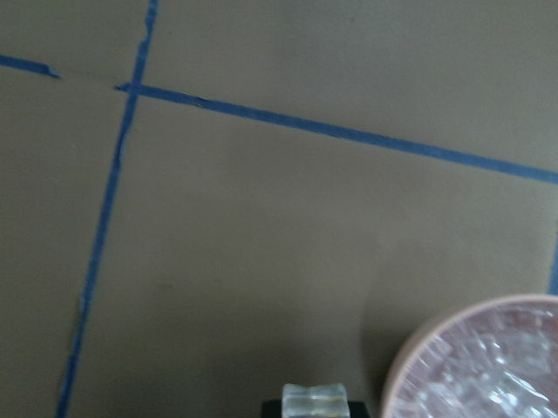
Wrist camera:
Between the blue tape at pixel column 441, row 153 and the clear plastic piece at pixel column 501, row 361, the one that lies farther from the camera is the blue tape.
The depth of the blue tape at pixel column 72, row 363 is 37.4 centimeters.
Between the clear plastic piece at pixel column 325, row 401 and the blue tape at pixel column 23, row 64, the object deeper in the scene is the blue tape.
